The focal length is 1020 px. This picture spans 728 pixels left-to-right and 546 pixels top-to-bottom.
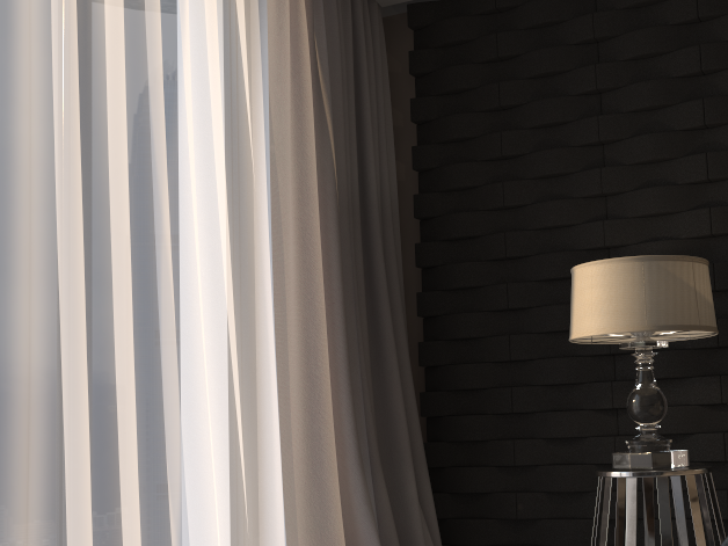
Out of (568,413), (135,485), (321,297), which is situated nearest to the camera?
(135,485)

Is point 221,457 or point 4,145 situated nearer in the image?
point 4,145

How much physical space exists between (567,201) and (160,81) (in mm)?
1672

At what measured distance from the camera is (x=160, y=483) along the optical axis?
2625 mm

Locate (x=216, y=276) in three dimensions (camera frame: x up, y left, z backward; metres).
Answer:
(-0.01, 0.41, -2.99)

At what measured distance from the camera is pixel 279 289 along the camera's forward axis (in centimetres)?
330

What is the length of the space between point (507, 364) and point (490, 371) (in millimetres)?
69

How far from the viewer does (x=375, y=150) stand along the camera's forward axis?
4.08 m

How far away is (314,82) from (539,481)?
165cm

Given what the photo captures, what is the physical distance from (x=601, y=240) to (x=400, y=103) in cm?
112

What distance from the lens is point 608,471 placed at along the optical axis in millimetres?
2978

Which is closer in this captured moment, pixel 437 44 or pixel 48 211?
pixel 48 211

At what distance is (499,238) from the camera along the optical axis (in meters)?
3.93

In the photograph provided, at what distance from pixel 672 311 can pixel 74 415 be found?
5.38 feet

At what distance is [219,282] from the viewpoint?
2.99 meters

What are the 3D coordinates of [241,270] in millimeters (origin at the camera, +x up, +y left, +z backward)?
(5, 362, -3157)

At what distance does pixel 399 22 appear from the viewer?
14.4ft

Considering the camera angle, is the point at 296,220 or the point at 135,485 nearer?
the point at 135,485

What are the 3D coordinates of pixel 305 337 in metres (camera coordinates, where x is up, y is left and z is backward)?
(-0.21, 0.19, -3.38)

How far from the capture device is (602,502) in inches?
123

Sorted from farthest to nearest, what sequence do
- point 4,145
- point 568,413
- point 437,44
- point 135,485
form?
point 437,44 > point 568,413 > point 135,485 > point 4,145

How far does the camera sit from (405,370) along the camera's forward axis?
398 cm

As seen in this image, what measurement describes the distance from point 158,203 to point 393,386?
1.38 m
